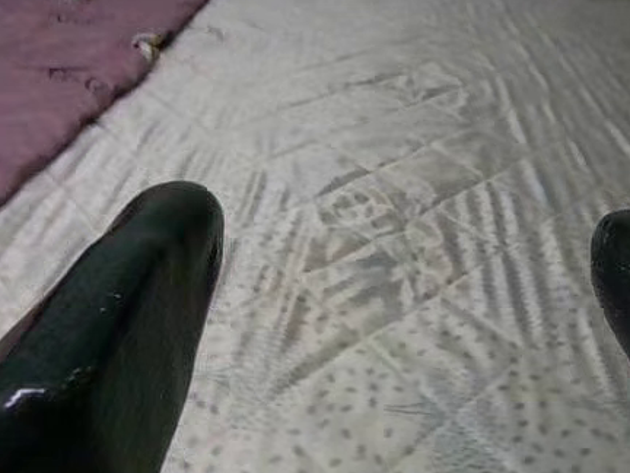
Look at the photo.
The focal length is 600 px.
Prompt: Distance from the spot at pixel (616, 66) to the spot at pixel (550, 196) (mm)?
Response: 464 millimeters

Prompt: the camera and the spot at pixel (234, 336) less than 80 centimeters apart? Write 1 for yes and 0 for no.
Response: 1

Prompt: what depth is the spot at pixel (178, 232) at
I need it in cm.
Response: 8.5 centimeters

